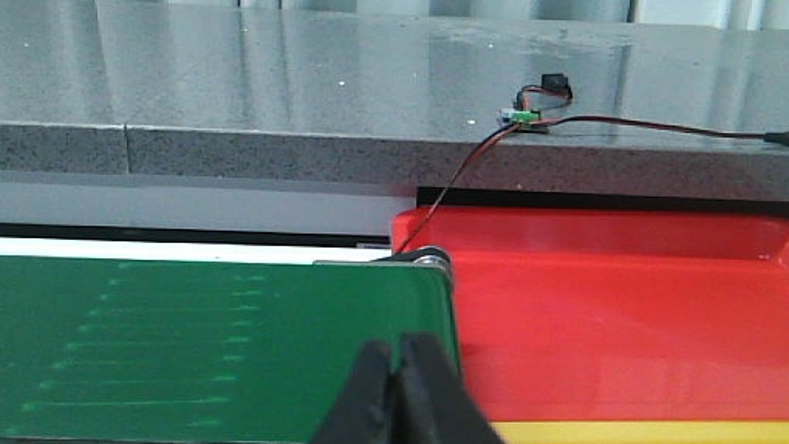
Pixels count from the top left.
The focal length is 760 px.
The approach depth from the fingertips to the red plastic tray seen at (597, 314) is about 0.362 m.
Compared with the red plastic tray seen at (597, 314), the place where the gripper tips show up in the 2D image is lower.
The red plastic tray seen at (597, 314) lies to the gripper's right.
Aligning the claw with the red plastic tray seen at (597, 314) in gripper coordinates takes 0.135 m to the right and 0.192 m down.
